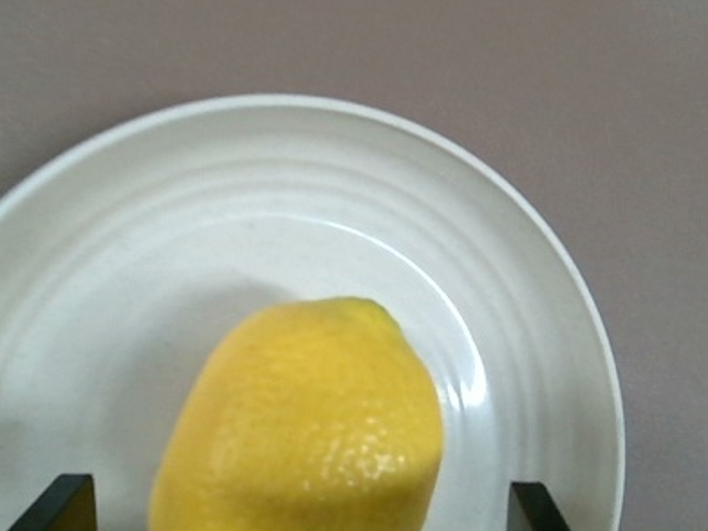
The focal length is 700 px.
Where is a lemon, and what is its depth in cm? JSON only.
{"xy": [298, 472], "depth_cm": 13.7}
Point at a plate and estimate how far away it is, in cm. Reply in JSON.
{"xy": [46, 358], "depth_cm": 17.5}
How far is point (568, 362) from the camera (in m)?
0.213
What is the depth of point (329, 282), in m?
0.200
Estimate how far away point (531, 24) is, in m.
0.232
